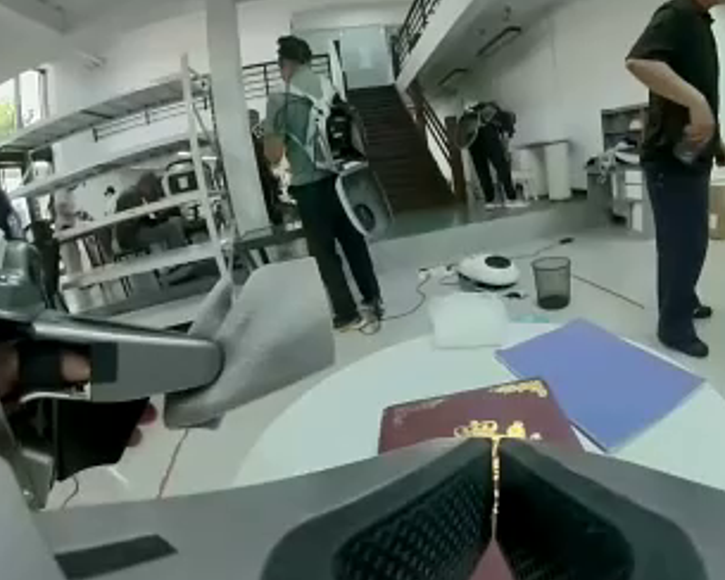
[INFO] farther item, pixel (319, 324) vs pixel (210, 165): Pixel (210, 165)
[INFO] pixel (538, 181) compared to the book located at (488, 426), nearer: The book located at (488, 426)
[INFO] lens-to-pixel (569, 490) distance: 6 centimeters
